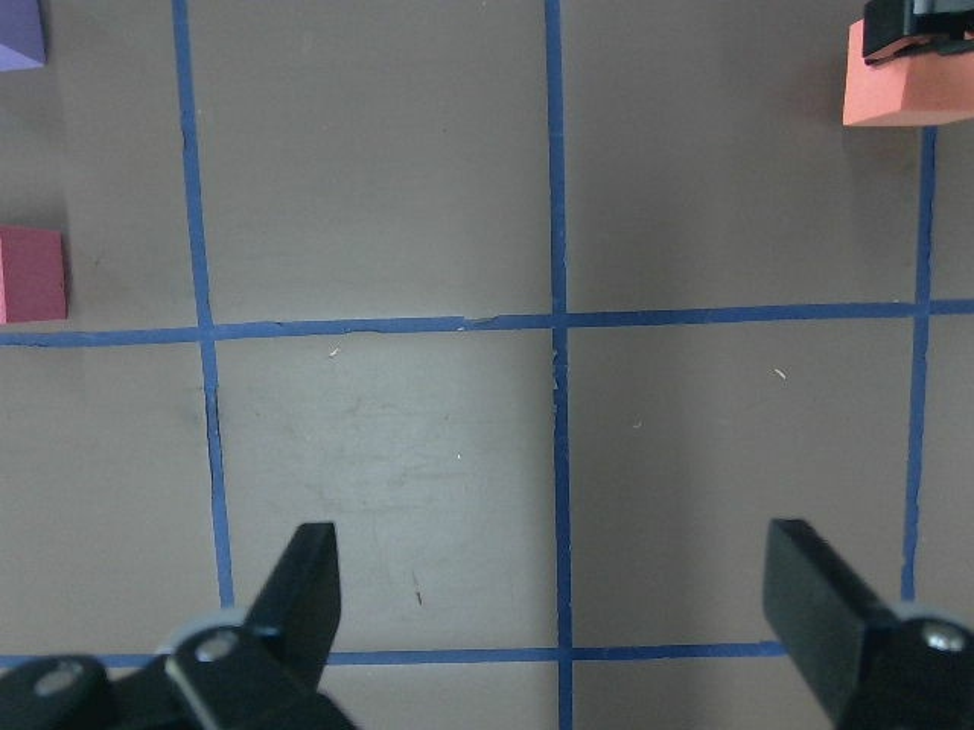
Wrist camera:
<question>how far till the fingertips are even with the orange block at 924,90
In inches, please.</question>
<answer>10.8</answer>
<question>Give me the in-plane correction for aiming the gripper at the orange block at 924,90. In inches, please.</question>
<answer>right by 8.6, up by 5.4</answer>
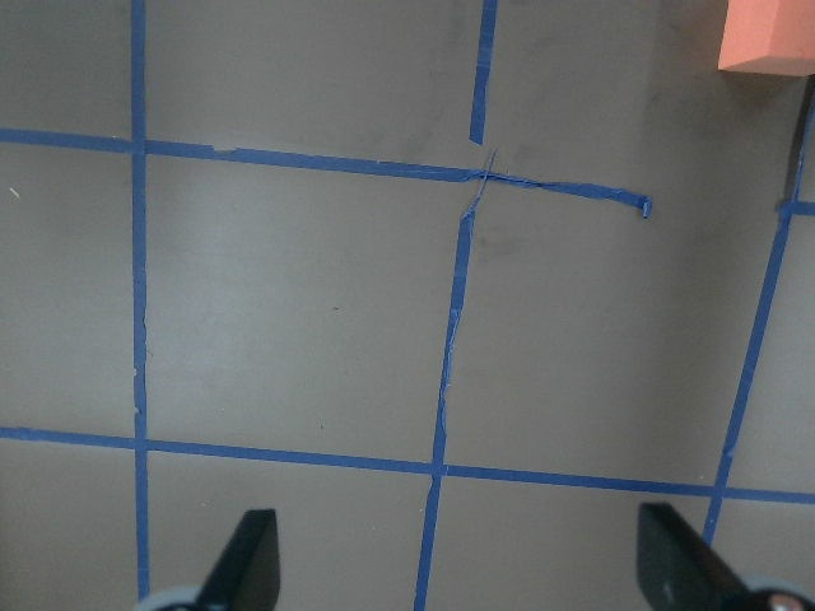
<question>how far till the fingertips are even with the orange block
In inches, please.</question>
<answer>9.0</answer>
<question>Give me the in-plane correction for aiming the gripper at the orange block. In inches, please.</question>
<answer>right by 8.2, up by 8.1</answer>
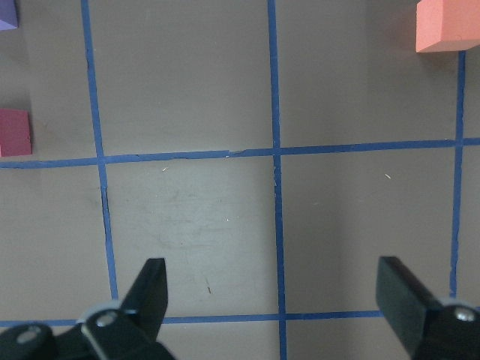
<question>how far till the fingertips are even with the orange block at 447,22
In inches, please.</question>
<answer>10.6</answer>
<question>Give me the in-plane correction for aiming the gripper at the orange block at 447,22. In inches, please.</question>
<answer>right by 8.1, up by 6.3</answer>
